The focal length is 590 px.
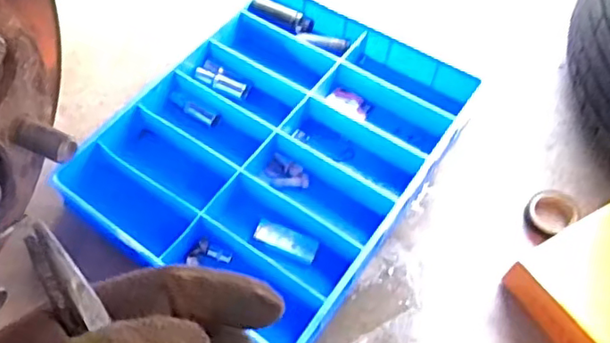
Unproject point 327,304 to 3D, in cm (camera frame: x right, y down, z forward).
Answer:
(2.2, 13.2, 60.2)

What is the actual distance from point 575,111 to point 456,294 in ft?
0.919

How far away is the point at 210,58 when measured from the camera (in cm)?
80.1

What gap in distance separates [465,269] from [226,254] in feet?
0.893

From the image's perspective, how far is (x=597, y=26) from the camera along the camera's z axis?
2.384 feet

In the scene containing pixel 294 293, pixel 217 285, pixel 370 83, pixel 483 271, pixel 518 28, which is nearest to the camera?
pixel 217 285

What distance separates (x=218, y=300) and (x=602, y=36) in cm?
63.2

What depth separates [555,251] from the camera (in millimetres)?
687

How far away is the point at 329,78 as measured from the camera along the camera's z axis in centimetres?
79.4

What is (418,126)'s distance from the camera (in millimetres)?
762

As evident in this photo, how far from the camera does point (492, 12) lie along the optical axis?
940 mm

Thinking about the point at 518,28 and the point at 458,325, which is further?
the point at 518,28

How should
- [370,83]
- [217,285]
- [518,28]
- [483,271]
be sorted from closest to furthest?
[217,285] → [483,271] → [370,83] → [518,28]

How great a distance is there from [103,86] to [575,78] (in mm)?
619

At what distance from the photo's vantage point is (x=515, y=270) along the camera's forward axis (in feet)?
2.153

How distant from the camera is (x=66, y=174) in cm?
67.6

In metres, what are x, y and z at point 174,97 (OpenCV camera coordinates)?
(-0.172, -0.097, 0.760)

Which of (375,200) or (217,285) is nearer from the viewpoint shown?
(217,285)

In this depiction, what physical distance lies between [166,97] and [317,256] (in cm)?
28.8

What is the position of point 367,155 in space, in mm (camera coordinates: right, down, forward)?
(79, -21, 761)

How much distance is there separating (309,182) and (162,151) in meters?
0.193

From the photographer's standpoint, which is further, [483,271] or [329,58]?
[329,58]

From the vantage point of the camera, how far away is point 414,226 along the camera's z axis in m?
0.734
